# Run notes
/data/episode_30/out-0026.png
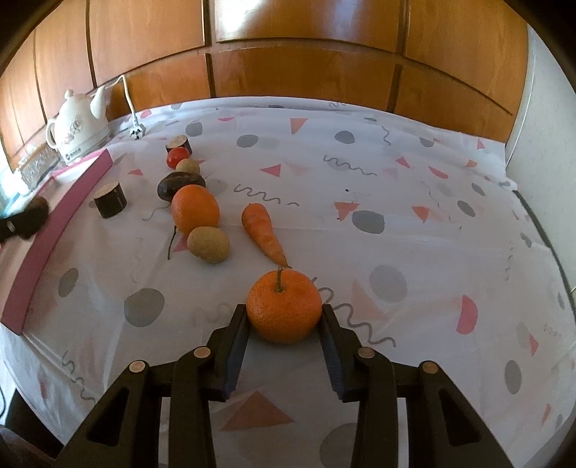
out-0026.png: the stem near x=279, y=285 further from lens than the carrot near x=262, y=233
No
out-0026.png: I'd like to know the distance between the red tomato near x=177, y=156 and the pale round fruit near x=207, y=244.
6.4 in
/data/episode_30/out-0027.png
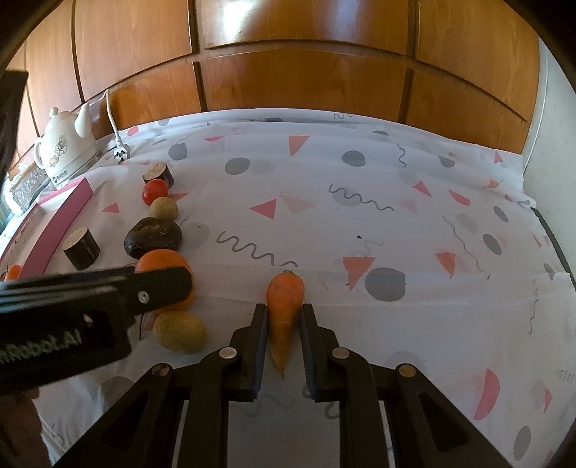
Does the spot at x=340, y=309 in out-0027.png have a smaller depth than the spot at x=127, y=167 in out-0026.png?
Yes
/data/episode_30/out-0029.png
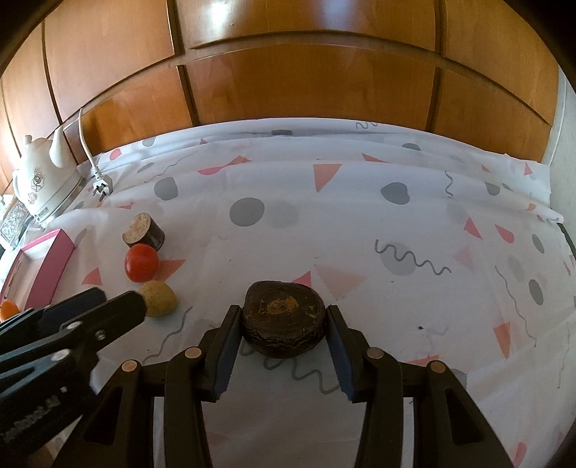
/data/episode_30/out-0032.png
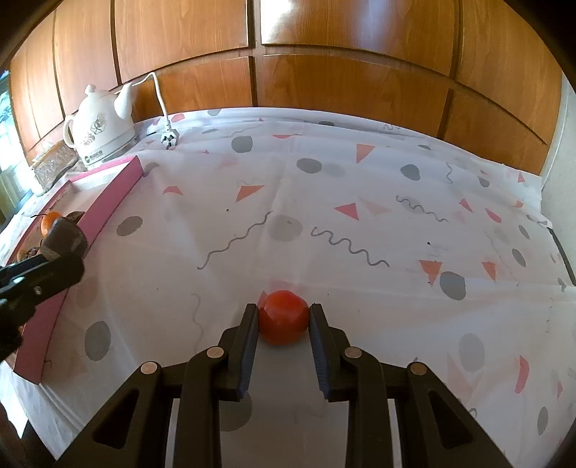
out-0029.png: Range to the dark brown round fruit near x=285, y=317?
4.0 in
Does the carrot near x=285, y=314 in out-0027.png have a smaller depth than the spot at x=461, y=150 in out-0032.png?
Yes
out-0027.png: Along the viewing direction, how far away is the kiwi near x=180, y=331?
3.9 in
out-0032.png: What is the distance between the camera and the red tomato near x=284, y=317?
4.3 in
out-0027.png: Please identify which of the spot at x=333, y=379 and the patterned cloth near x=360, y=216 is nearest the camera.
The spot at x=333, y=379
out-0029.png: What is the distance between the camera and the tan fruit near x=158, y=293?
4.8 in
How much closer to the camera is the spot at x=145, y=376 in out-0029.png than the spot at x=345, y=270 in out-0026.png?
3.4 in
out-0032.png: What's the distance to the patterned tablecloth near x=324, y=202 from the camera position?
8.3 in
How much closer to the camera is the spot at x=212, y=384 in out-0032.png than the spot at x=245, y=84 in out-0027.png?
10.1 in
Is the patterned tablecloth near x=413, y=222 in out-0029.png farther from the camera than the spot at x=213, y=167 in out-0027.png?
No
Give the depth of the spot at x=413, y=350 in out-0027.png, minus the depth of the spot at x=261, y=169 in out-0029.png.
-3.5 in
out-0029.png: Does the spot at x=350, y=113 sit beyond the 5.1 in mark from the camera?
Yes
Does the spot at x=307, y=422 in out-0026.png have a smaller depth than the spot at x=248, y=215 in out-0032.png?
Yes
